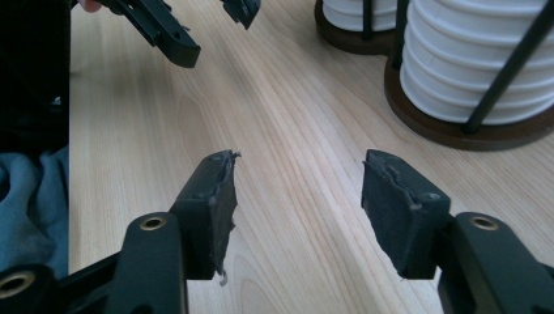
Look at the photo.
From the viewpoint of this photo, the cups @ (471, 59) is 5.0in away.
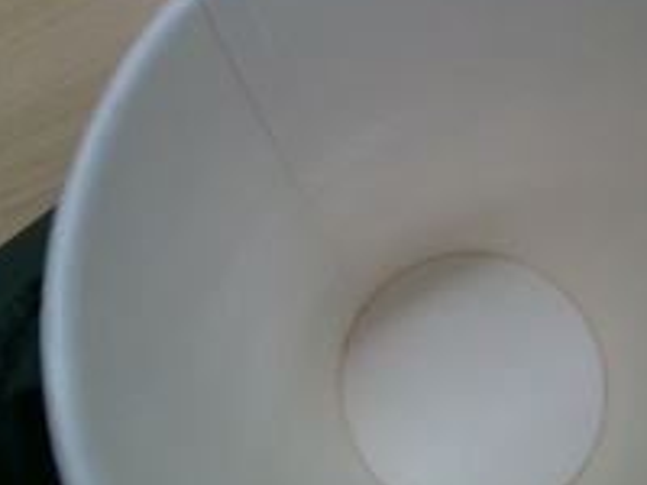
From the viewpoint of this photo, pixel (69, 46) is 7.8in away.
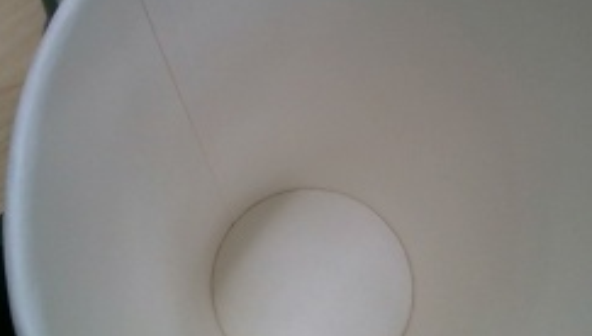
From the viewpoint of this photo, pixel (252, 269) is 6.0in away.
